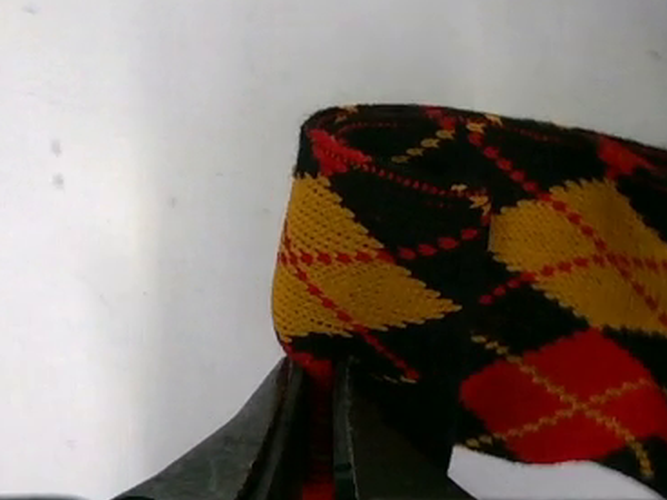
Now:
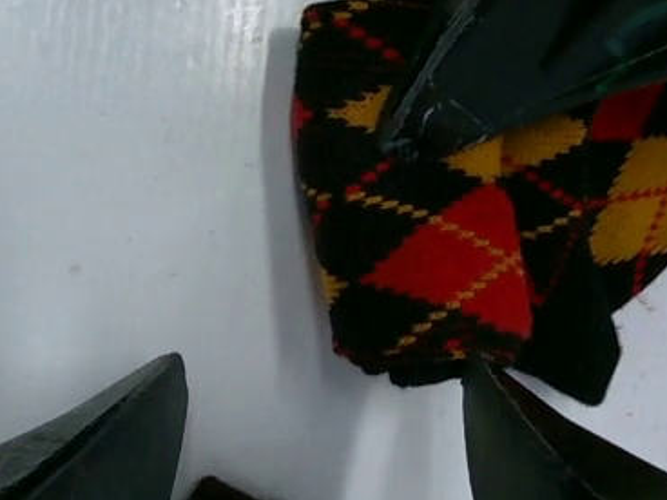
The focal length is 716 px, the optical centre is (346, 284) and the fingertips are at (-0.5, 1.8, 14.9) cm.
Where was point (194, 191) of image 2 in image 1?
[281, 125]
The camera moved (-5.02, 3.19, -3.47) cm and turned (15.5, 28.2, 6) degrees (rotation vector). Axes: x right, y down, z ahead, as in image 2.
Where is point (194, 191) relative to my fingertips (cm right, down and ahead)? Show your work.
In image 1: (281, 125)
Lens distortion: small
Without the rotation = (281, 125) rotated by (-15.5, -28.2, -6) degrees = (-130, 344)
Shift in x = -130 - 194 = -324 px
Pixels from centre = -130 - 346 = -476 px
Depth = (focal length × move right - pixels from centre × move ahead) / shift = (716 × (-5.02) - (-476) × (-3.47)) / (-324) = (-3594.32 - 1651.72) / (-324) = -5246.04 / (-324) = 16.2 cm
Right of the camera = (x - centre x) × depth / focal length = (194 - 346) × 16.2 / 716 = -3.4 cm
Down from the camera = (y - centre y) × depth / focal length = (191 - 284) × 16.2 / 716 = -2.1 cm
Offset = (right, down, depth) - fingertips = (-3.4, -2.1, 16.2) - (-0.5, 1.8, 14.9) = (-2.9, -3.9, 1.3) cm
If I closed now, would that point be between the fingertips? no
